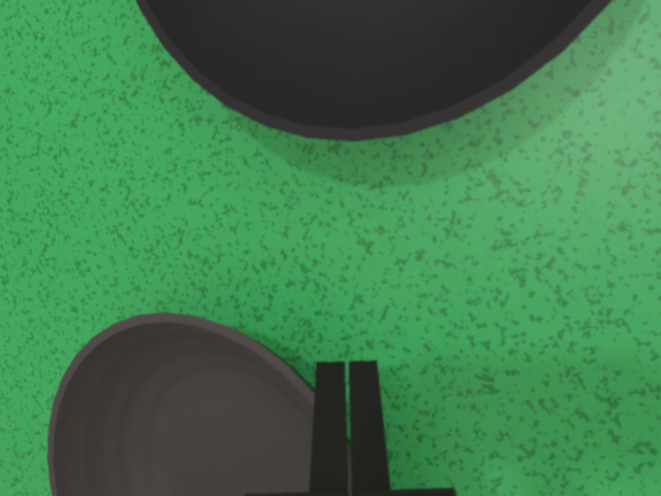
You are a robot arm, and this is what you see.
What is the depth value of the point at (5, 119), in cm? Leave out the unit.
25.8

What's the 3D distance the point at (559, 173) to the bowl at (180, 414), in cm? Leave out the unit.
15.4

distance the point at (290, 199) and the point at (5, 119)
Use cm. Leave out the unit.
13.2

